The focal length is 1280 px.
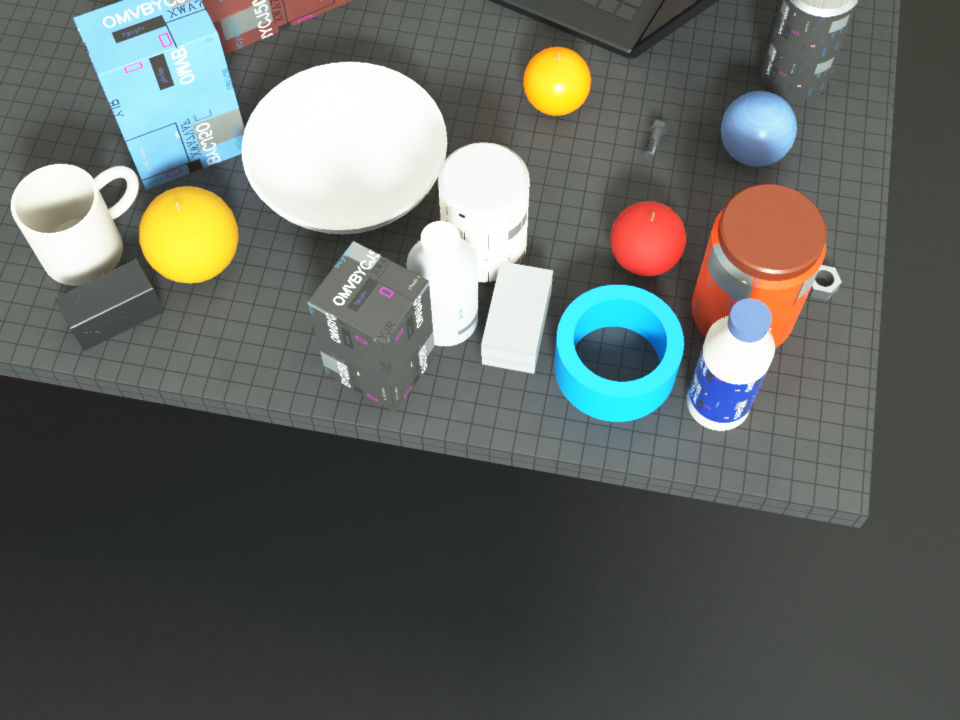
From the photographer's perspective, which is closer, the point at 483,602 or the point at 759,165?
the point at 759,165

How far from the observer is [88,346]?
108.6 centimetres

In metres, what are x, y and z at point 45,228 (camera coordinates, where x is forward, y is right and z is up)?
(1.126, -0.382, 0.116)

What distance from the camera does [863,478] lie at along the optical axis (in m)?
1.033

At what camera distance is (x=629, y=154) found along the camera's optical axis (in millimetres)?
1177

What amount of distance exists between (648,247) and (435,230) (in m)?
0.193

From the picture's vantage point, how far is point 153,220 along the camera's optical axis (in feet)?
3.491

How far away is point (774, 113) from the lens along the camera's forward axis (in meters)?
1.116

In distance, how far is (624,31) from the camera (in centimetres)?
122.7

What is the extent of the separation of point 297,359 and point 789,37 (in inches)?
20.39

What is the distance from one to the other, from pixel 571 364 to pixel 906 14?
171.9 cm

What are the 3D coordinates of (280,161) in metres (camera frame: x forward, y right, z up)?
(1.159, -0.181, 0.180)

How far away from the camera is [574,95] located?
1.158 meters

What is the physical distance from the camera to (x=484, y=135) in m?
1.188

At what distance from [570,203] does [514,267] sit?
110mm

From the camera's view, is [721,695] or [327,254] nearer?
[327,254]

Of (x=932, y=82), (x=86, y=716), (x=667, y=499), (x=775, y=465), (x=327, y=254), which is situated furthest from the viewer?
(x=932, y=82)
